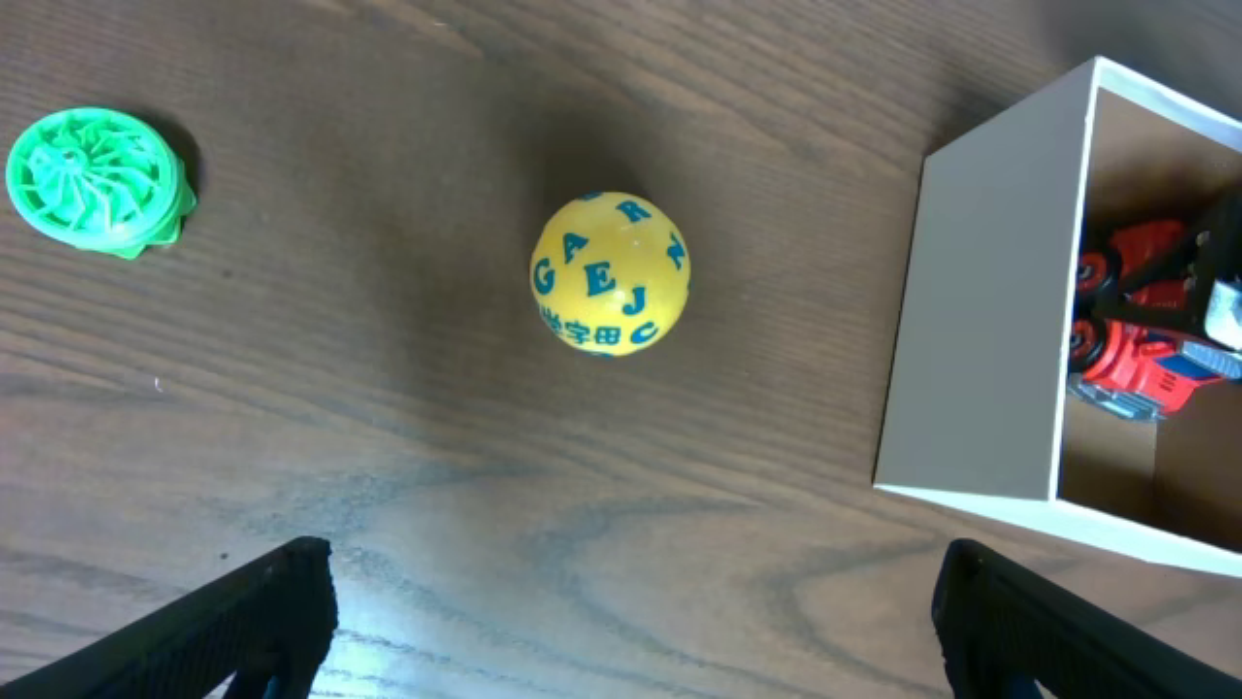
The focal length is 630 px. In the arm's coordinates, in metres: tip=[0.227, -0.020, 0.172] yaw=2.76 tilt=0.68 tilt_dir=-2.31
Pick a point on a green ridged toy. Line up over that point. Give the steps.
Green ridged toy: pixel (98, 183)
Spot straight below the gripper: (504, 497)
Gap right in the picture ~ -0.153 m
Gap up in the picture ~ 0.112 m
Picture right, in the arm's axes = (cos(yaw), sin(yaw)) = (cos(2.76), sin(2.76)) = (-0.928, 0.372)
Picture up, in the arm's axes = (-sin(yaw), cos(yaw)) = (-0.372, -0.928)
Move = gap right * picture right + gap up * picture up = -0.153 * (-0.928, 0.372) + 0.112 * (-0.372, -0.928) = (0.100, -0.161) m
New position = tip + move = (0.227, -0.020) + (0.100, -0.161) = (0.327, -0.181) m
Distance to move = sqrt(0.100**2 + (-0.161)**2) = 0.190 m
Lined up before moving (within 0.02 m)? 0.190 >= 0.02, so no
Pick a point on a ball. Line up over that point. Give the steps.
Ball: pixel (610, 261)
Spot straight below the gripper: (504, 497)
Gap right in the picture ~ 0.028 m
Gap up in the picture ~ 0.088 m
Picture right, in the arm's axes = (cos(yaw), sin(yaw)) = (cos(2.76), sin(2.76)) = (-0.928, 0.372)
Picture up, in the arm's axes = (-sin(yaw), cos(yaw)) = (-0.372, -0.928)
Move = gap right * picture right + gap up * picture up = 0.028 * (-0.928, 0.372) + 0.088 * (-0.372, -0.928) = (-0.059, -0.071) m
New position = tip + move = (0.227, -0.020) + (-0.059, -0.071) = (0.168, -0.091) m
Distance to move = sqrt((-0.059)**2 + (-0.071)**2) = 0.092 m
Lined up before moving (within 0.02 m)? 0.092 >= 0.02, so no
